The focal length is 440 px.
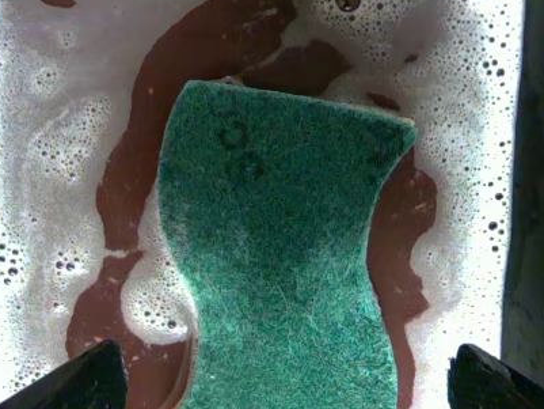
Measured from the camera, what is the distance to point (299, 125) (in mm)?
117

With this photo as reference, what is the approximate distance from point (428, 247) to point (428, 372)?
44 millimetres

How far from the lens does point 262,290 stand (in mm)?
124

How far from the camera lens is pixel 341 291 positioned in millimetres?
126

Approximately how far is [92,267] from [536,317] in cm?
14.2

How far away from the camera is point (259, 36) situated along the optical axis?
0.451ft

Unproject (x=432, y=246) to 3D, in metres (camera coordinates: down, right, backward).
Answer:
(0.014, 0.053, -0.144)

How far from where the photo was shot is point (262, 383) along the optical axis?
12.7 cm

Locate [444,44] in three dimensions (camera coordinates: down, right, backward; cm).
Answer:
(-5.1, 5.5, -13.8)

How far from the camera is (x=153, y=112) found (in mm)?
139

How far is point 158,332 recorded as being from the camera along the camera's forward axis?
14.5 cm

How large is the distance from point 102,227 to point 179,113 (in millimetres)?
49

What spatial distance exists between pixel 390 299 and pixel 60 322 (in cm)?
10.8

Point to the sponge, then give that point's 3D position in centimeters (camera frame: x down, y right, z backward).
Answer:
(285,264), at (1.7, 0.4, -12.3)

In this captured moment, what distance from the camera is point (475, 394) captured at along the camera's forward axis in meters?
0.081
